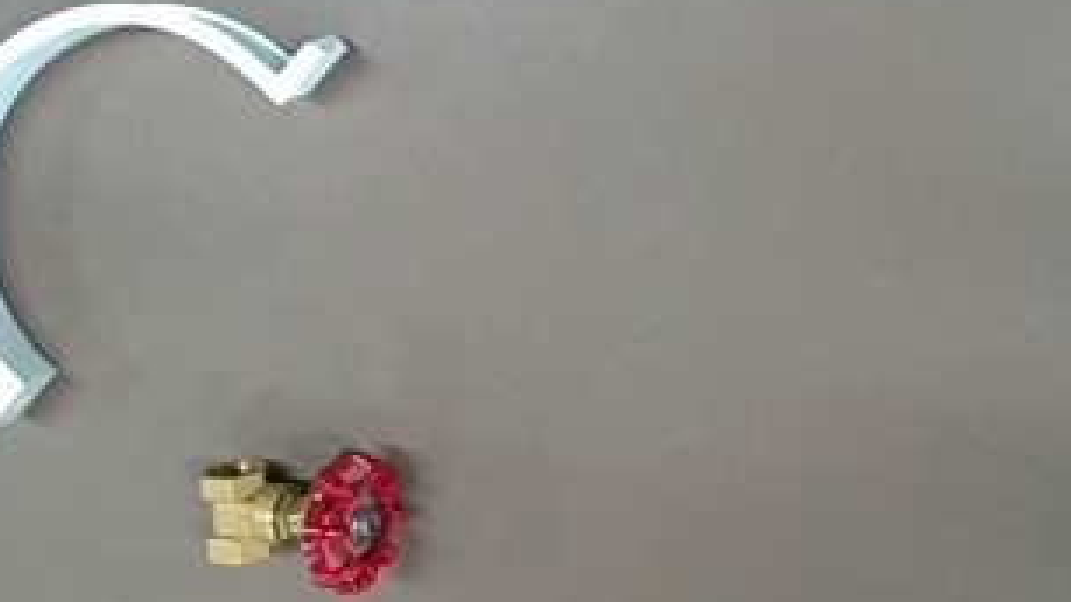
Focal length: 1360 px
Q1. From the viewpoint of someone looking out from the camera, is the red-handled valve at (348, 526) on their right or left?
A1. left

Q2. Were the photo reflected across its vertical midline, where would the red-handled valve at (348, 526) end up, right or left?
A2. right

